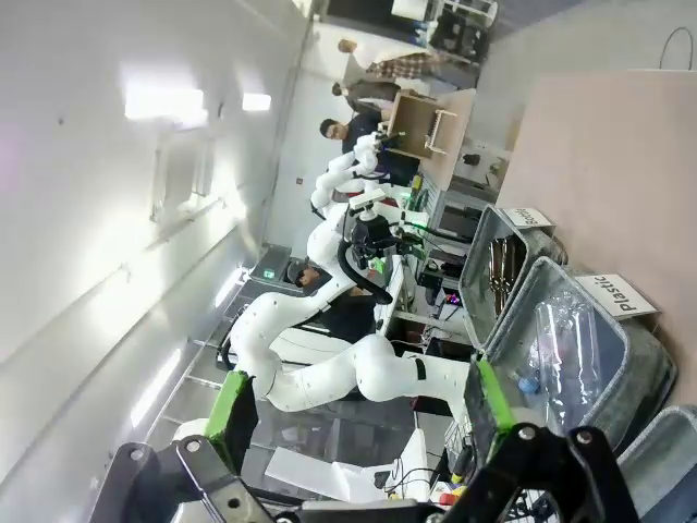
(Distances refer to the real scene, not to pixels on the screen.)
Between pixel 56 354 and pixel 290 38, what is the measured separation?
13.490ft

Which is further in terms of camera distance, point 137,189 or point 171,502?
point 137,189

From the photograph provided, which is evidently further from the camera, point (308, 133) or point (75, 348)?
point (308, 133)

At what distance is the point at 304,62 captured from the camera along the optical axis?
462.8 centimetres

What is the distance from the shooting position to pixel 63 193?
1.604m

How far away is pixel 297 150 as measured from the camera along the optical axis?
493.6 centimetres

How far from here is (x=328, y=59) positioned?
459.8 centimetres

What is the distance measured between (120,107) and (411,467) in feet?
7.488

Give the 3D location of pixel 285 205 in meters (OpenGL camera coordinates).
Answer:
(-0.824, 0.848, -5.144)

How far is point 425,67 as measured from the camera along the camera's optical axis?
4.269 metres

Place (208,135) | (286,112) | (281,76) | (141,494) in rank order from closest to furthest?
1. (141,494)
2. (208,135)
3. (281,76)
4. (286,112)

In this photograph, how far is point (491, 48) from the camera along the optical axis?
3.785 metres

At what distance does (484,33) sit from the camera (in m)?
3.860

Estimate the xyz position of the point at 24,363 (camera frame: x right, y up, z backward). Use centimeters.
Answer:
(-164.3, -47.5, -148.7)

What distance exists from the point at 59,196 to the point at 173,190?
116.0 centimetres

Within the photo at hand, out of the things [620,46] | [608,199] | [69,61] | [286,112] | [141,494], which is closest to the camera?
[141,494]

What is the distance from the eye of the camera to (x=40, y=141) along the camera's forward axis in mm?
1352

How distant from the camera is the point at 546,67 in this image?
2.423 meters

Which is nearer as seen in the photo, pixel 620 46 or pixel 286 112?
pixel 620 46

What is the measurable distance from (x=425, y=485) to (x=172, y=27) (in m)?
2.803

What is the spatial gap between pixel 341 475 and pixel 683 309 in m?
1.250

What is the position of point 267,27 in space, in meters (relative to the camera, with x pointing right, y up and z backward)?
(-0.828, 2.474, -3.477)

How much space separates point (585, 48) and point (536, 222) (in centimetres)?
207.5
